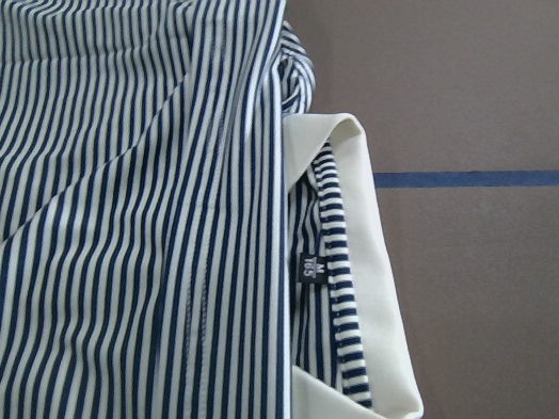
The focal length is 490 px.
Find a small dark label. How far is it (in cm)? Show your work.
Location: (312, 266)
Opposite edges: (312, 255), (312, 283)
Size in pixels = 283 - 255 = 28 px
True size ≈ 1.3 cm
Distance = focal length × true size / size in pixels = 490 × 1.3 / 28 = 22.8 cm
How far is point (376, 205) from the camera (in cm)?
23.9
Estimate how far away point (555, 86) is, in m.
0.302
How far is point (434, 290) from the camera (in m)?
0.236
